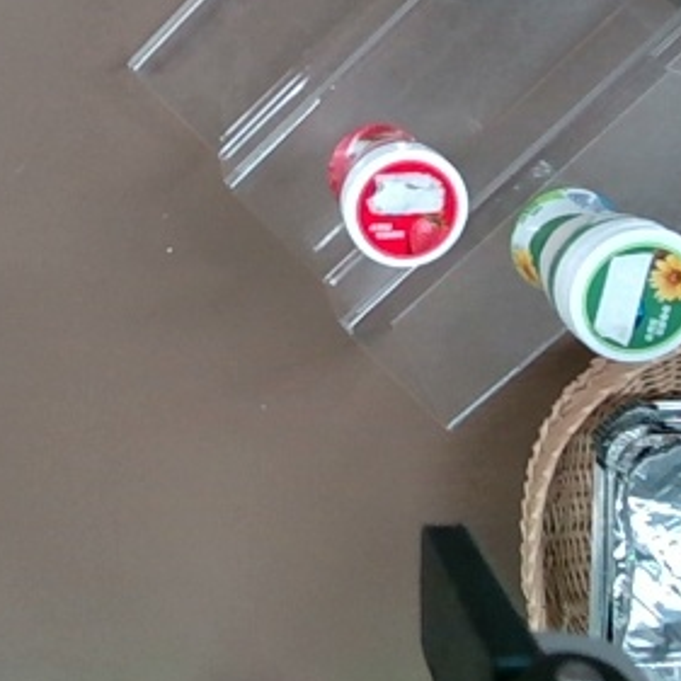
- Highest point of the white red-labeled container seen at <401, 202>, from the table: 6.8 inches.
